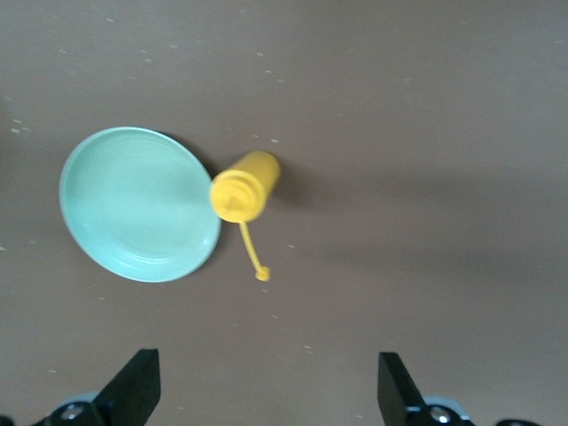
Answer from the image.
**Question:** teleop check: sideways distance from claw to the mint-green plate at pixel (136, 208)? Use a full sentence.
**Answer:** Seen from the wrist camera, the mint-green plate at pixel (136, 208) is offset from the fingertips by 19 cm to the left.

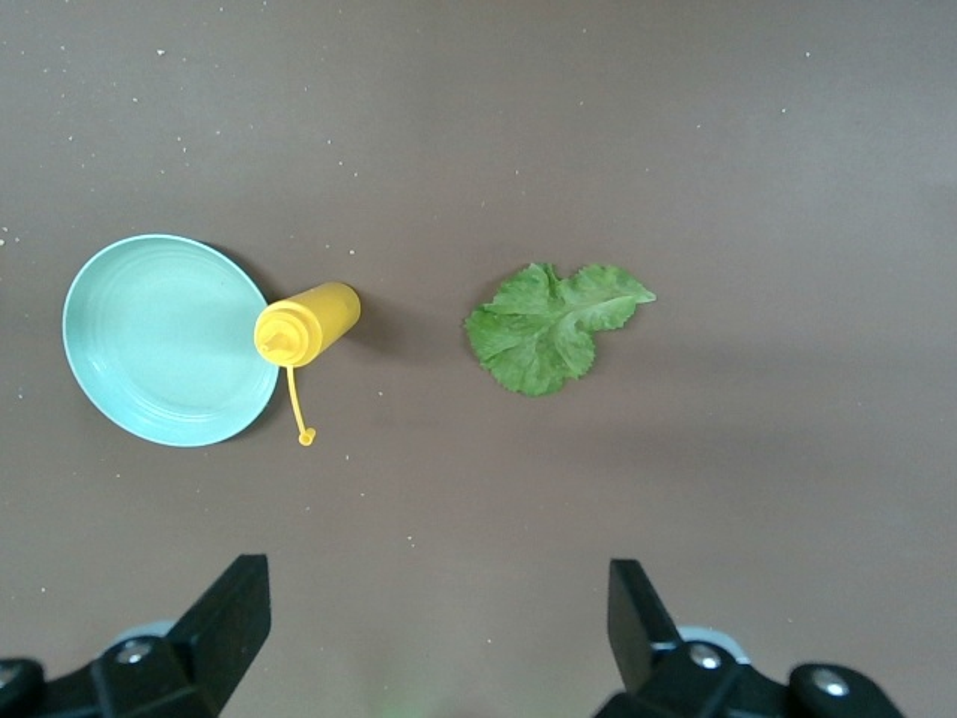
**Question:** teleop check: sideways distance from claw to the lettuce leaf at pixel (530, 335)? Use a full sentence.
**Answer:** Seen from the wrist camera, the lettuce leaf at pixel (530, 335) is offset from the fingertips by 6 cm to the right.

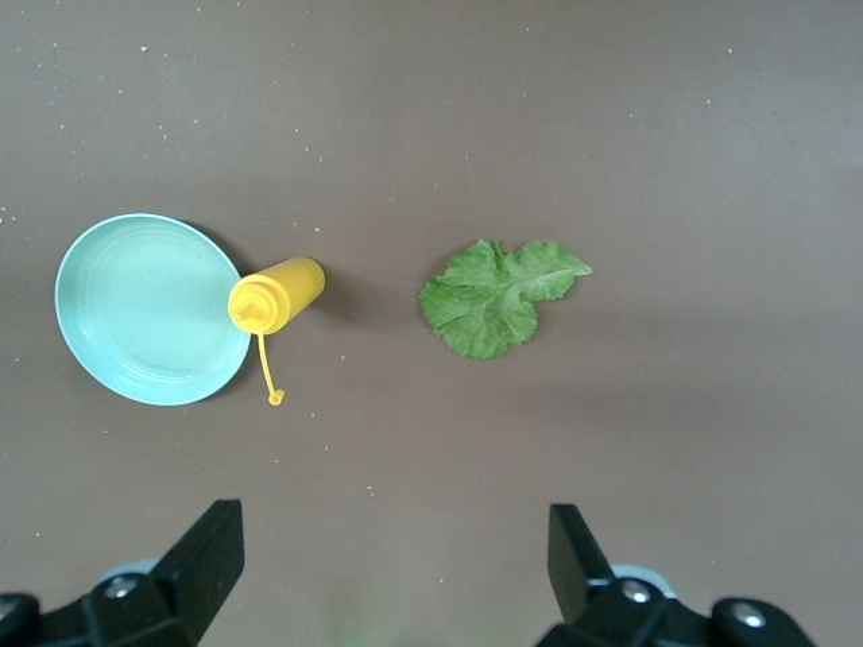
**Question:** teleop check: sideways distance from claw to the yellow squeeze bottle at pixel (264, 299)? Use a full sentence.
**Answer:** Seen from the wrist camera, the yellow squeeze bottle at pixel (264, 299) is offset from the fingertips by 11 cm to the left.

